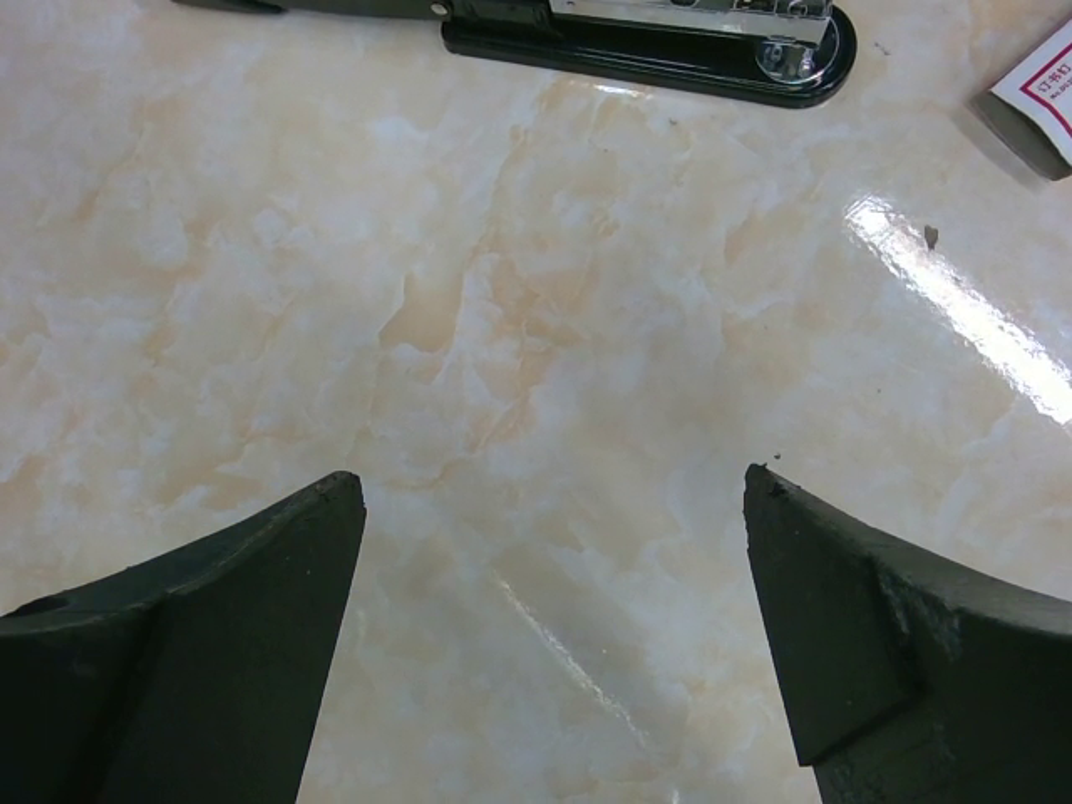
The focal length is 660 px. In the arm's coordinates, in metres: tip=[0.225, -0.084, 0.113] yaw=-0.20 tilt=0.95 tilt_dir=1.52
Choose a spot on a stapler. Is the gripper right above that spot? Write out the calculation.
Stapler: pixel (764, 51)
Spot straight below the gripper: (604, 470)
Offset right in the picture ~ 0.060 m
Offset up in the picture ~ 0.148 m
Picture right, in the arm's axes = (cos(yaw), sin(yaw)) = (cos(-0.20), sin(-0.20)) = (0.980, -0.199)
Picture up, in the arm's axes = (-sin(yaw), cos(yaw)) = (0.199, 0.980)
Move = offset right * picture right + offset up * picture up = 0.060 * (0.980, -0.199) + 0.148 * (0.199, 0.980) = (0.088, 0.133) m
New position = tip + move = (0.225, -0.084) + (0.088, 0.133) = (0.313, 0.049) m
Length of the move = sqrt(0.088**2 + 0.133**2) = 0.159 m
Lined up (within 0.02 m)? 0.159 >= 0.02, so no
